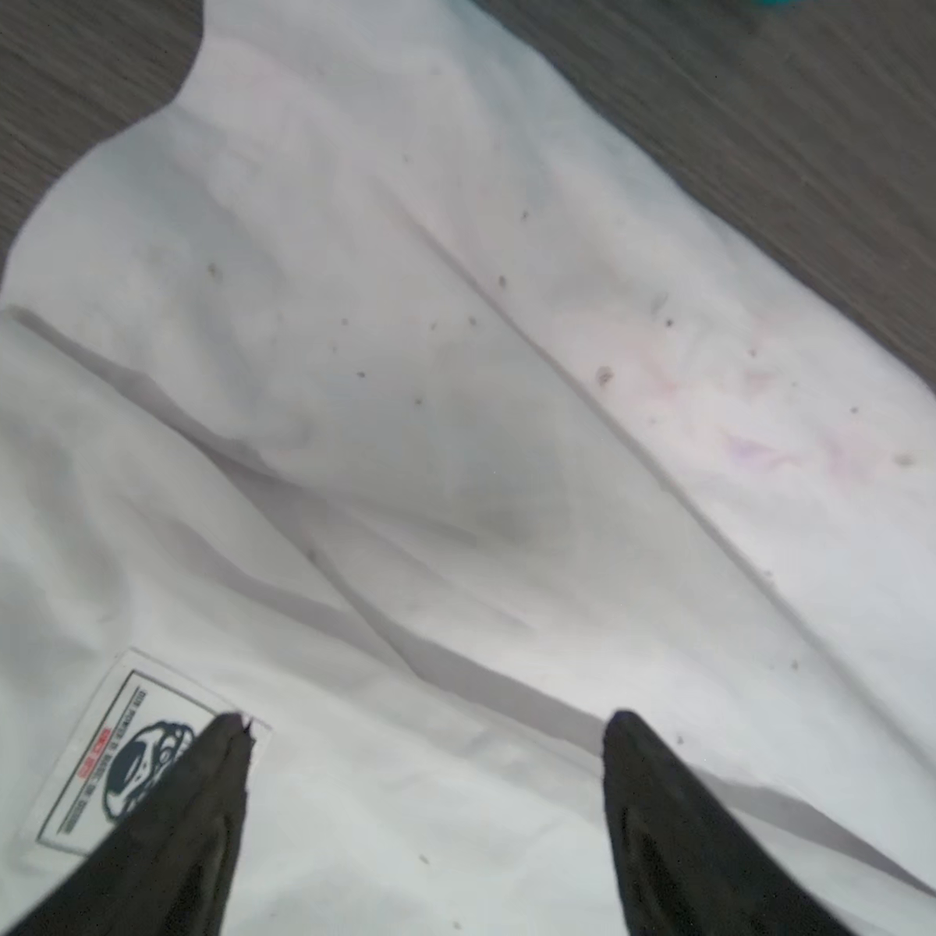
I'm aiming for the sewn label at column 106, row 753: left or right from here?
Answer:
left
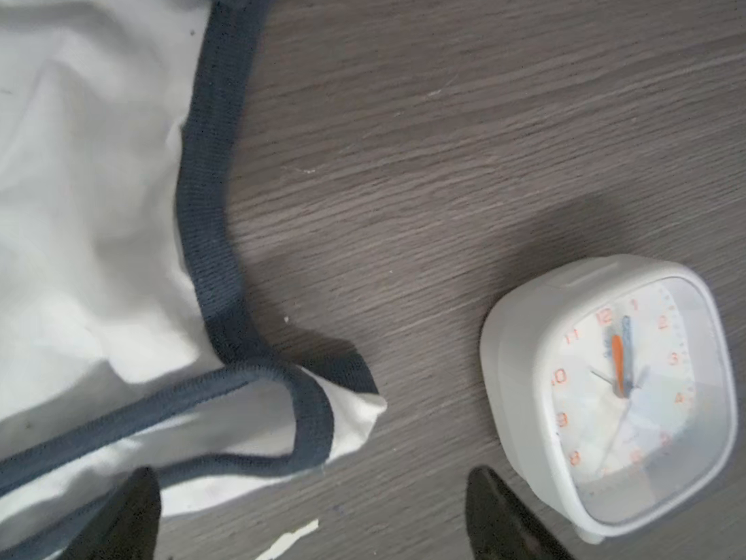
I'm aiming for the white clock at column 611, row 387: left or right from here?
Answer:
right
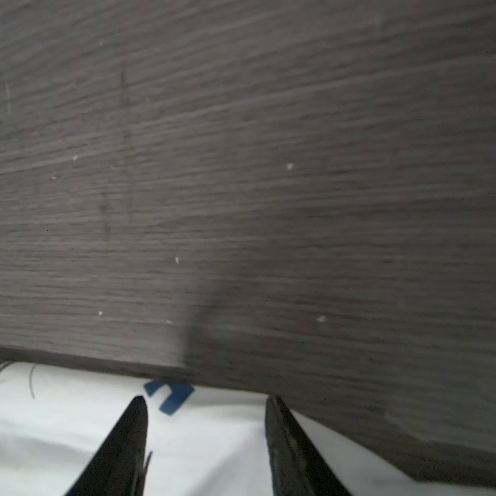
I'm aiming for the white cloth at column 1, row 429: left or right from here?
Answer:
left
